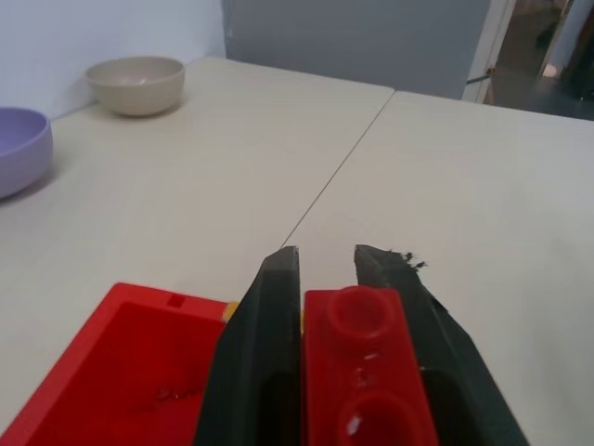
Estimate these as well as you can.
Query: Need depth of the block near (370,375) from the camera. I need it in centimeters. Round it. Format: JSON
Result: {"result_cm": 6}
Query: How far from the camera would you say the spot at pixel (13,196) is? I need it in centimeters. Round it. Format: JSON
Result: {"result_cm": 36}
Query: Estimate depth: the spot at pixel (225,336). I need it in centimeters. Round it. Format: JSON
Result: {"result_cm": 7}
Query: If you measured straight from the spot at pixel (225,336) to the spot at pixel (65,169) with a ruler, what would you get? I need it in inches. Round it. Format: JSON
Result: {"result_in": 17}
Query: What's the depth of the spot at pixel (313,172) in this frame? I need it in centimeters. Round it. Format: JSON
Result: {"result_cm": 41}
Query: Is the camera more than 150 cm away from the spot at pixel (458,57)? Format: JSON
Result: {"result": false}
